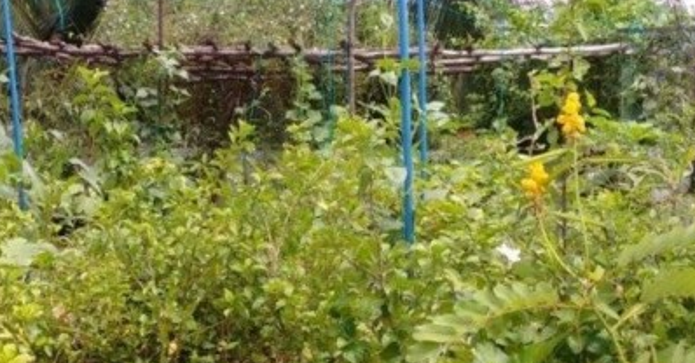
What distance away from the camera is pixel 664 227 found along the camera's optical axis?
266cm

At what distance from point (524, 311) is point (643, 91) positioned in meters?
5.52

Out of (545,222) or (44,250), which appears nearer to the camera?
(545,222)

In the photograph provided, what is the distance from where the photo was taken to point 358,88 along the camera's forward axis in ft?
23.0

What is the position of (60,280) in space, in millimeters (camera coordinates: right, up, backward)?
(-889, -306, -3020)

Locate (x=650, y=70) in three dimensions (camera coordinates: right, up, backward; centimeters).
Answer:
(230, 84, -776)

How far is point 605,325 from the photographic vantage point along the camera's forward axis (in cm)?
214

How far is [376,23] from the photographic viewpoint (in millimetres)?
7501

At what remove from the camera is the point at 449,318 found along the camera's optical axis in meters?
2.17

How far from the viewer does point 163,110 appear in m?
6.72

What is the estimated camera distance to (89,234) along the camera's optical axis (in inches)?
123

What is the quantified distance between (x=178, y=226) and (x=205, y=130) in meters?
4.42

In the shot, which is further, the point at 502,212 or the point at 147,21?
the point at 147,21

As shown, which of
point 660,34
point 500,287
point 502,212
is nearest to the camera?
point 500,287

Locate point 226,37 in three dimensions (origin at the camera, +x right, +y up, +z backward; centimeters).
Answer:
(-101, 119, -820)

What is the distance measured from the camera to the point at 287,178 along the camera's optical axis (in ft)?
9.80

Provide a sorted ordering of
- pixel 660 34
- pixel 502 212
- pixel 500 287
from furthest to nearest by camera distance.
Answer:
pixel 660 34, pixel 502 212, pixel 500 287

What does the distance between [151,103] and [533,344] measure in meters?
4.85

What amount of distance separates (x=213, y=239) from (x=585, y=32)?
16.1 ft

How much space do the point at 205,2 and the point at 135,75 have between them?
204 cm

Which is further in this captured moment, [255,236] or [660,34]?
[660,34]

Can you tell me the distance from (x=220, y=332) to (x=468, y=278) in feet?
2.66

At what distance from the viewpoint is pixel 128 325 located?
9.48 feet
